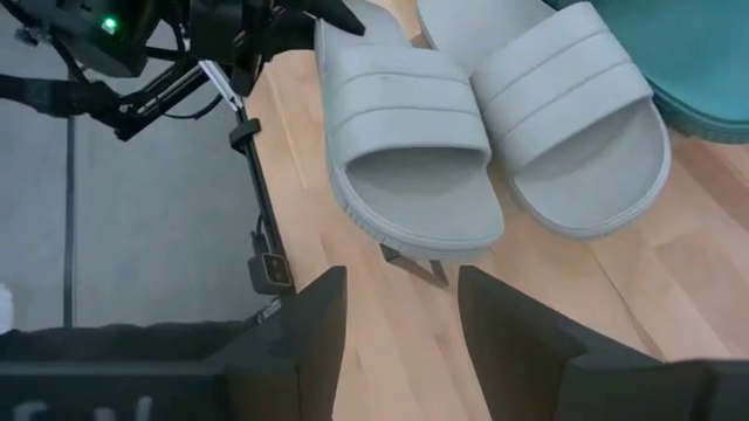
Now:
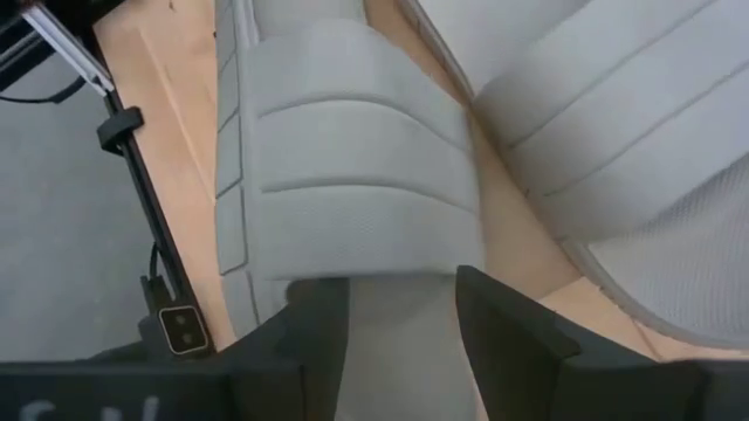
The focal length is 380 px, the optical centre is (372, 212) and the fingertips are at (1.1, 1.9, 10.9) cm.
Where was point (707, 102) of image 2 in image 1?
[578, 90]
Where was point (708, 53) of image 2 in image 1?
[582, 65]
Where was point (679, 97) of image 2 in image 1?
[560, 89]
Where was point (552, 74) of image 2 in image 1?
[495, 76]
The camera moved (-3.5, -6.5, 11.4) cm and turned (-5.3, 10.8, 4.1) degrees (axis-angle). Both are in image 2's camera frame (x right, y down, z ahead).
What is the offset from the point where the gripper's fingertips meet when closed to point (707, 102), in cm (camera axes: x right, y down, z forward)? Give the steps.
Same point in image 1: (578, 90)
Lens distortion: small
Corrected for the turn = (578, 90) rotated by (5.3, -10.8, -4.1) degrees = (489, 50)
Disparity in x = 489 − 707 = -218 px
Pixels from centre = 489 − 372 = 117 px
Depth = (focal length × move right − pixels from centre × move ahead) / disparity = (380 × (-3.5) − 117 × 11.4) / (-218) = (-1330 − 1333.8) / (-218) = -2663.8 / (-218) = 12.2 cm
Right of the camera ≈ 10.9 cm
Down from the camera ≈ -3.6 cm
From the fingertips = (right, down, depth) − fingertips = (10.9, -3.6, 12.2) − (1.1, 1.9, 10.9) = (9.8, -5.5, 1.3) cm
If I closed now, would that point be between the fingertips? no
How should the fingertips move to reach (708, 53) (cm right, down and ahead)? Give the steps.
Same point in image 1: (582, 65)
Lens distortion: small
Corrected for the turn = (582, 65) rotated by (5.3, -10.8, -4.1) degrees = (491, 25)
Disparity in x = 491 − 708 = -217 px
Pixels from centre = 491 − 372 = 119 px
Depth = (focal length × move right − pixels from centre × move ahead) / disparity = (380 × (-3.5) − 119 × 11.4) / (-217) = (-1330 − 1356.6) / (-217) = -2686.6 / (-217) = 12.4 cm
Right of the camera ≈ 11.1 cm
Down from the camera ≈ -5.3 cm
From the fingertips = (right, down, depth) − fingertips = (11.1, -5.3, 12.4) − (1.1, 1.9, 10.9) = (10.0, -7.2, 1.5) cm
If I closed now, would that point be between the fingertips? no
